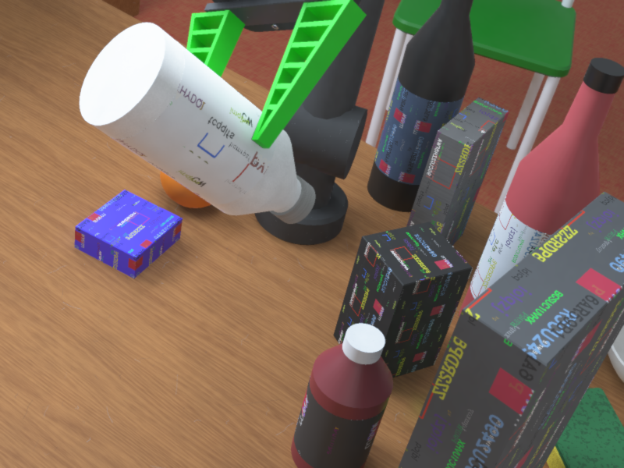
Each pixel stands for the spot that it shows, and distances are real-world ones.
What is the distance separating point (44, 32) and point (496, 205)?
4.981 feet

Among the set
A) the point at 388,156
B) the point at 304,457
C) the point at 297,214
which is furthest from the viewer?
the point at 388,156

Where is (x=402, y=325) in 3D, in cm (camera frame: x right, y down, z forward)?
(7.9, 8.0, 79.4)

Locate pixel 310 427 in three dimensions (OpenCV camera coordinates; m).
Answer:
(-0.002, 0.153, 0.714)

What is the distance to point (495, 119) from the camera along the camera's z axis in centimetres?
91.8

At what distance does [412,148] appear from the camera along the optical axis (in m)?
1.000

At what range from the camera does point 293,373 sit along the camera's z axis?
82.8cm

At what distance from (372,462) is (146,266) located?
0.299 m

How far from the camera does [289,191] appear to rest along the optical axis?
56.4cm

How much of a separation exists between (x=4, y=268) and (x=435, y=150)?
43.1 centimetres

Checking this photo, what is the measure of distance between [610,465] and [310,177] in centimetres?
39.8

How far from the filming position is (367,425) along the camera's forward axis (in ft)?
2.292

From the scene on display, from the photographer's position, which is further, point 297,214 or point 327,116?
point 327,116

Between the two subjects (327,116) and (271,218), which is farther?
(271,218)

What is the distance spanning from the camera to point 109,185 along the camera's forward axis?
0.990 meters

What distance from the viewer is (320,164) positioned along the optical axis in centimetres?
91.6

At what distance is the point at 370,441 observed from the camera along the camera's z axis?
2.371 ft
